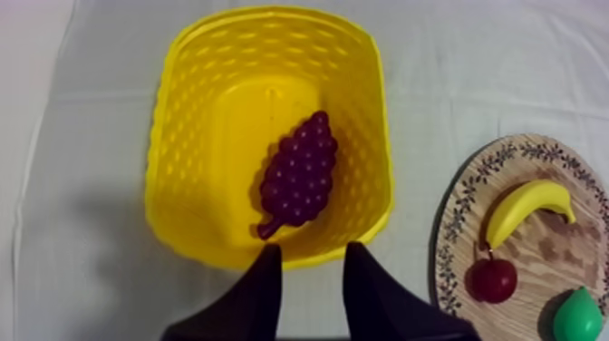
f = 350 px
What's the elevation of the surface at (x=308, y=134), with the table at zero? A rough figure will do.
4 centimeters
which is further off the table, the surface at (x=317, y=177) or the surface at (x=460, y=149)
The surface at (x=317, y=177)
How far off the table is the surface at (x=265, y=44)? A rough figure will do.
6 centimeters
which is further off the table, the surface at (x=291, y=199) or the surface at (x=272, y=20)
The surface at (x=272, y=20)
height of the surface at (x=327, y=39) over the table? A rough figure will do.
8 centimeters
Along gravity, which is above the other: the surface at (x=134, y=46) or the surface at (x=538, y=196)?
The surface at (x=538, y=196)
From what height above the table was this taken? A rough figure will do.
37 centimeters
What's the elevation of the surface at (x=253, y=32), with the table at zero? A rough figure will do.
8 centimeters
